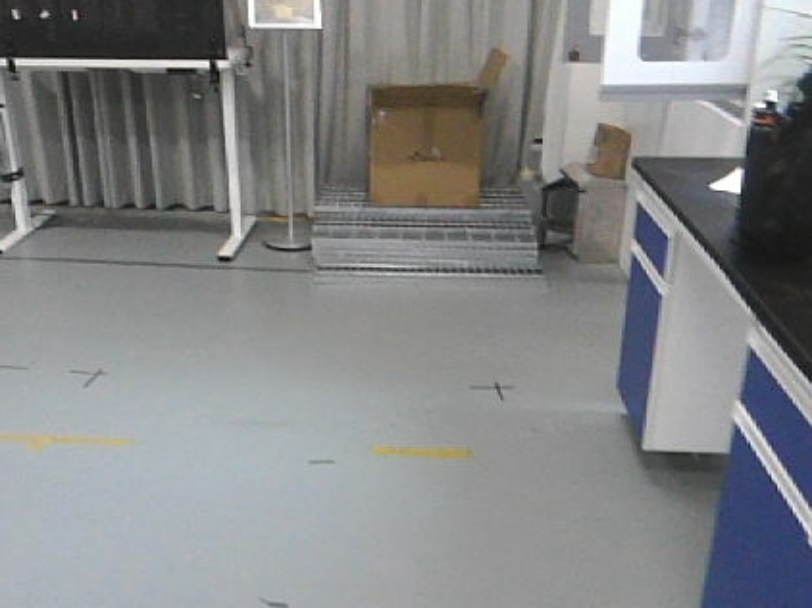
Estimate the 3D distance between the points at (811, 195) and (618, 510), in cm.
96.9
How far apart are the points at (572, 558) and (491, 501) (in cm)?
31.0
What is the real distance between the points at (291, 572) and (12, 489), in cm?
86.1
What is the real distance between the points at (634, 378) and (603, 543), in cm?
46.7
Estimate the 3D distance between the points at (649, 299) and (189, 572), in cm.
131.4
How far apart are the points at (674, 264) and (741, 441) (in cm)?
78.8
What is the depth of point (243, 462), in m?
2.581
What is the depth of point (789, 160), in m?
1.684
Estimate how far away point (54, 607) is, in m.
2.090
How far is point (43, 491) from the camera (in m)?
2.490
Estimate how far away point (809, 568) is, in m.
1.355
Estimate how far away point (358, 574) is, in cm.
210.4
